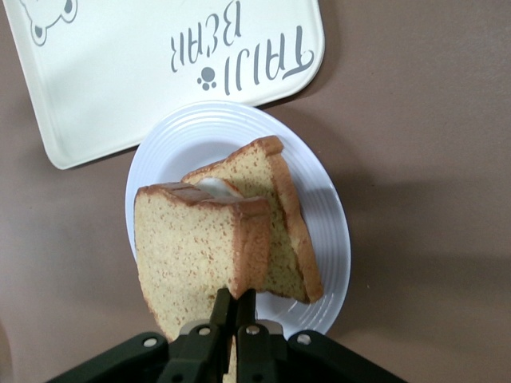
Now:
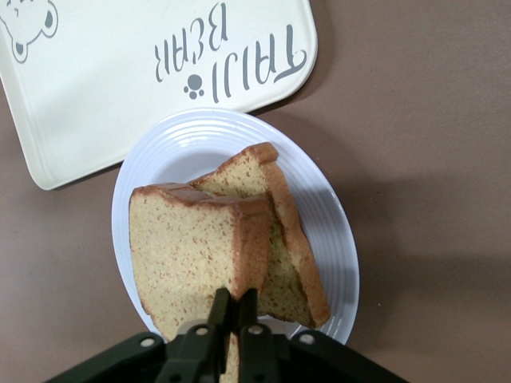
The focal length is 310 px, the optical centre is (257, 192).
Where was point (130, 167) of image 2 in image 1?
[144, 152]
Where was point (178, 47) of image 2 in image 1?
[193, 40]
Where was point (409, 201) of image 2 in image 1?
[401, 195]
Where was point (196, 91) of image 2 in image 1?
[209, 83]
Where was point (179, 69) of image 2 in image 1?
[193, 61]
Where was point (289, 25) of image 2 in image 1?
[299, 26]
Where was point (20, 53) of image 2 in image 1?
[39, 36]
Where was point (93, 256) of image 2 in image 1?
[104, 233]
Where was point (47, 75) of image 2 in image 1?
[65, 59]
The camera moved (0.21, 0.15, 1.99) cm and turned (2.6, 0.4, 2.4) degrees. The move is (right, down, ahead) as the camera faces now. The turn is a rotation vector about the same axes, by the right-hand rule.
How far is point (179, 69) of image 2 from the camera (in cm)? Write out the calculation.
Match in image 1: (193, 61)
Lens distortion: small
Without the rotation = (193, 61) rotated by (-2.6, -0.4, -2.4) degrees = (187, 80)
Parallax in y = 80 - 69 = 11 px
Pixels from centre = 80 - 192 = -112 px
Depth = (focal length × move down - pixels from centre × move ahead) / parallax = (310 × 0.15 - (-112) × 1.99) / 11 = (46.5 - (-222.88)) / 11 = 269.38 / 11 = 24.5 cm
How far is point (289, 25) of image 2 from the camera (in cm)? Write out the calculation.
Match in image 1: (299, 26)
Lens distortion: small
Without the rotation = (299, 26) rotated by (-2.6, -0.4, -2.4) degrees = (289, 42)
Parallax in y = 42 - 25 = 17 px
Pixels from centre = 42 - 192 = -150 px
Depth = (focal length × move down - pixels from centre × move ahead) / parallax = (310 × 0.15 - (-150) × 1.99) / 17 = (46.5 - (-298.5)) / 17 = 345 / 17 = 20.3 cm
